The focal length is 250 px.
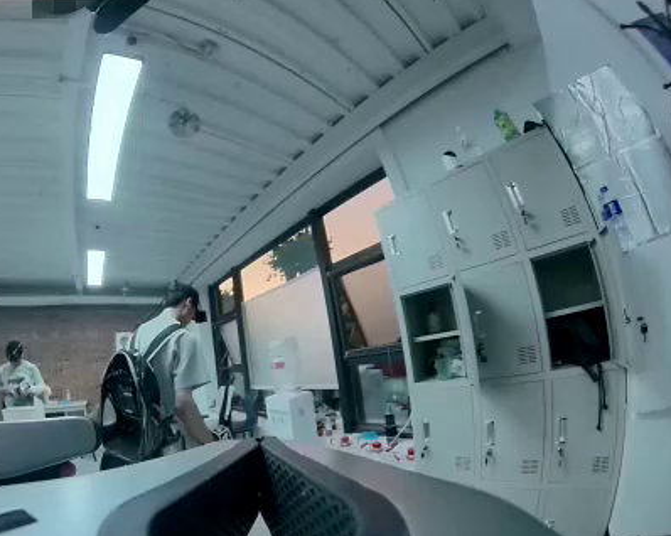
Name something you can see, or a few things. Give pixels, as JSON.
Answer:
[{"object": "lockers", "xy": [503, 322]}]

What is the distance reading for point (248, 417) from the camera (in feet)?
7.75

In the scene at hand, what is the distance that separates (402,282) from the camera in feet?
4.17

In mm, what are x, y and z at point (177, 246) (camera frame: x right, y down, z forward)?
(-2133, -362, 3099)

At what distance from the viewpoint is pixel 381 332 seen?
2198 mm

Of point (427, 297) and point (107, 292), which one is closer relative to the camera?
point (427, 297)

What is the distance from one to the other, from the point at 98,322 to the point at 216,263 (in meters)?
2.46

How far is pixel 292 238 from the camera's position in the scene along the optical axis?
2934mm

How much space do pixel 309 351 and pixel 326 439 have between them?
2.933ft

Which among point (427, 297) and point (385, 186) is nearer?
point (427, 297)

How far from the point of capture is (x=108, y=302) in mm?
3208

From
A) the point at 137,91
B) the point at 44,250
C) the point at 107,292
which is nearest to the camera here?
the point at 137,91

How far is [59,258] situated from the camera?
84.51 inches

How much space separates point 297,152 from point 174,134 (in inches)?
48.02

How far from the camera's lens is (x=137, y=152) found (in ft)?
5.19

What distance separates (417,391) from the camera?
44.63 inches

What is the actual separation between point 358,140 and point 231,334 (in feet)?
10.06

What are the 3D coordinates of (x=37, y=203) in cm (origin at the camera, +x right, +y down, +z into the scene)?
(-264.6, -79.0, 136.6)
